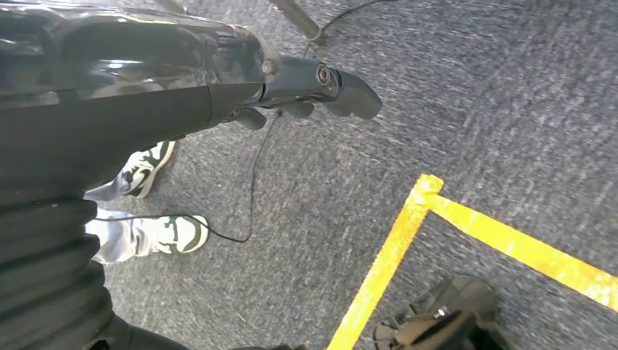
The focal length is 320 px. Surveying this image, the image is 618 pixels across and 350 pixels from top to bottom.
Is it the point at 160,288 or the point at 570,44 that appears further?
the point at 160,288

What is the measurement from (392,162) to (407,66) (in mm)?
81

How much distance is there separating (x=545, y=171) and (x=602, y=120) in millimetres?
44

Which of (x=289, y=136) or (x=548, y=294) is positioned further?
(x=289, y=136)

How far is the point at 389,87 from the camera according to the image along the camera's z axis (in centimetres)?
26.8

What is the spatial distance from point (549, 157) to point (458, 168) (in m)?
0.06

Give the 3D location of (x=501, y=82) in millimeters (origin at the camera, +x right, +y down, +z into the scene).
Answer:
(140, -70, 229)

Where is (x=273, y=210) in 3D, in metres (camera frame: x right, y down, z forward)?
(-0.037, 0.032, 0.312)

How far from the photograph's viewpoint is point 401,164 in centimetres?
25.8

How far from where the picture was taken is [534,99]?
217 millimetres

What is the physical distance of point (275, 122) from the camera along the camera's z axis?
31.9cm

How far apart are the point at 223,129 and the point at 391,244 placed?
0.22 metres

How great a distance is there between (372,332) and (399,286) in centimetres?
4.6

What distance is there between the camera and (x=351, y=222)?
274mm

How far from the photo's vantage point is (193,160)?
367 mm

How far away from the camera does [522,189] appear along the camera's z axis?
21.6 cm

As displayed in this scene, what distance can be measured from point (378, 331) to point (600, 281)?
5.88 inches

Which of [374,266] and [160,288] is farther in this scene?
[160,288]

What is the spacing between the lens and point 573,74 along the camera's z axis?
0.21 m

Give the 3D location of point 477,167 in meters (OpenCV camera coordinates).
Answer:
(0.124, -0.008, 0.231)

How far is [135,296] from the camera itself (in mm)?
397
